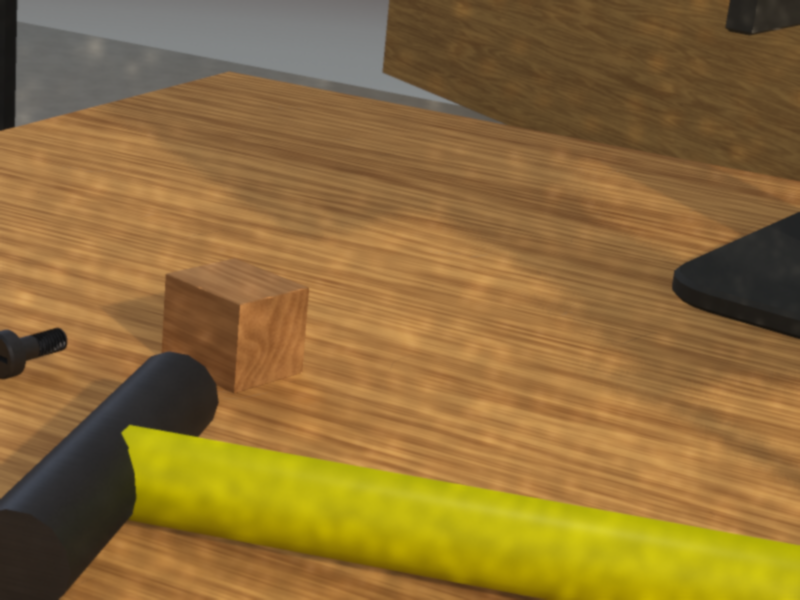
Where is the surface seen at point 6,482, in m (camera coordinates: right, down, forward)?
(-0.108, 0.050, 0.438)

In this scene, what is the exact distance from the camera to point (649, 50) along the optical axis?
454.9 centimetres

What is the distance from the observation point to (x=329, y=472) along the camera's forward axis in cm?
40.5

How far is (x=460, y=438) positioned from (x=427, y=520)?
0.10 m

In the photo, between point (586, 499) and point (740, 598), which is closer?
point (740, 598)

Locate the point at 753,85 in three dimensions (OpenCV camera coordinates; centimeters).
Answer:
(93.3, -56.6, 421.1)

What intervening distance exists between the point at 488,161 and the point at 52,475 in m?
0.49

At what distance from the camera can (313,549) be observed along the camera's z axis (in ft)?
1.33

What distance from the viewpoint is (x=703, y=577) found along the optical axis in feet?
1.26

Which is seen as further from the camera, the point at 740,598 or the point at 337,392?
the point at 337,392

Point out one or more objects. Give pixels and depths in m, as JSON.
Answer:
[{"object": "block", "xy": [236, 322], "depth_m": 0.505}]

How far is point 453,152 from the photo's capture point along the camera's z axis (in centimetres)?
85.2

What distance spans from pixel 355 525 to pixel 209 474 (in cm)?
4.0

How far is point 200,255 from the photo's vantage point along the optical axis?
2.111 feet

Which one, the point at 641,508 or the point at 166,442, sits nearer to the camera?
the point at 166,442

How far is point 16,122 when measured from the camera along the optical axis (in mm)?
4570

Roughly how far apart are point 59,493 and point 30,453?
8.2 centimetres

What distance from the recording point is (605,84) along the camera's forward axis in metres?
4.73
